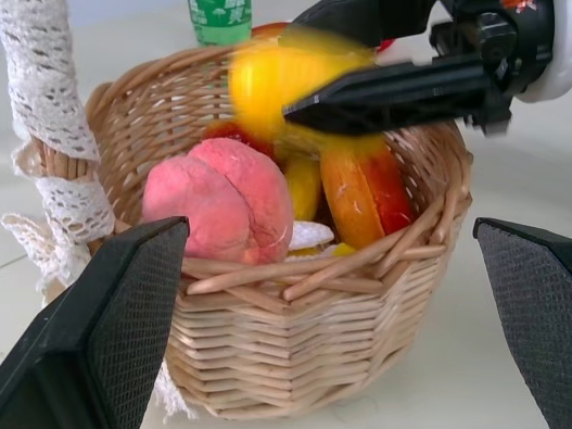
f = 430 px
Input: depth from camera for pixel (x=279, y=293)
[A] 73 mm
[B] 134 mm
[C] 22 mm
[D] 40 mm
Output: B
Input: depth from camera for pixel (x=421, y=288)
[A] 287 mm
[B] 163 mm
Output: B
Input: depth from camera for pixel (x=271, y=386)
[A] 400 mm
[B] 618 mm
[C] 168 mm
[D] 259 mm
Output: C
